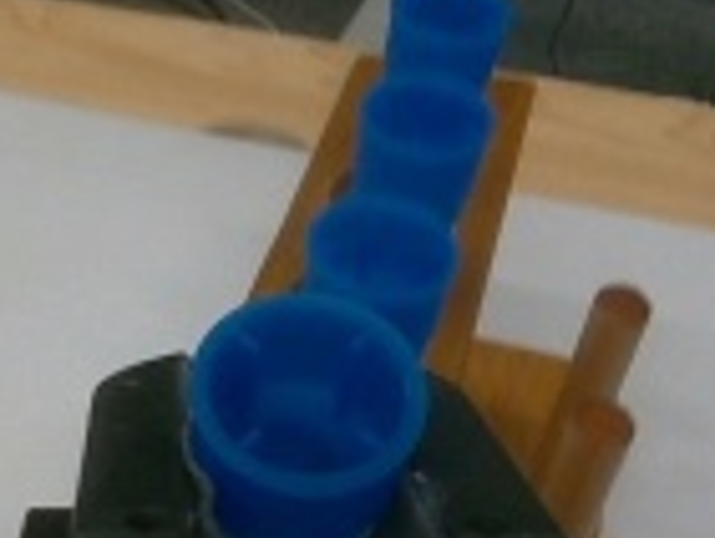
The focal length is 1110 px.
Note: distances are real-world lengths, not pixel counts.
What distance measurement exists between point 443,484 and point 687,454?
20.2 cm

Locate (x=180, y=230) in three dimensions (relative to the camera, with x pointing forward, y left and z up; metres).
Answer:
(0.317, 0.052, 0.011)

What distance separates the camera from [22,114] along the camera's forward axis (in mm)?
356

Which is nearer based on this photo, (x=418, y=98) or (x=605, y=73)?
(x=418, y=98)

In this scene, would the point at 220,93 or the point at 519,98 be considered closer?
the point at 519,98

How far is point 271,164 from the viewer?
344mm

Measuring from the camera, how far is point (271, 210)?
0.33 m

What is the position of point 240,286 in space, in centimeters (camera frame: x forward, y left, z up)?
(30.1, 3.2, -0.5)

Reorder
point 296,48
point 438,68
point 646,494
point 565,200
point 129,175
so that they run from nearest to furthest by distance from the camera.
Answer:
point 438,68 < point 646,494 < point 129,175 < point 565,200 < point 296,48

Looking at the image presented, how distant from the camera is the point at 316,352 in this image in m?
0.09

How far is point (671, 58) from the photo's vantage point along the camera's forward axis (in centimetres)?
165.3

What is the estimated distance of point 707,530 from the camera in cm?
25.3

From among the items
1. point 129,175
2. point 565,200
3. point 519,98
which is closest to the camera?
point 519,98

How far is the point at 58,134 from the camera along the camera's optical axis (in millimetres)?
349

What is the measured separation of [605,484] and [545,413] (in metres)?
0.08

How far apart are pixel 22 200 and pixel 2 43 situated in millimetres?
131

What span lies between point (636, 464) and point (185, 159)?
16.1cm

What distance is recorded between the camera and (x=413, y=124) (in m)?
0.14

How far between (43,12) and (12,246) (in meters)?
0.17

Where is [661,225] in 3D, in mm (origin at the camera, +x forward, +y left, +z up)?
(334, -83, 11)

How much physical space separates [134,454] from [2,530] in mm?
170

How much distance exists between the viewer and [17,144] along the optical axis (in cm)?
34.3

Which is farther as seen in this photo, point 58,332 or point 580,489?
point 58,332
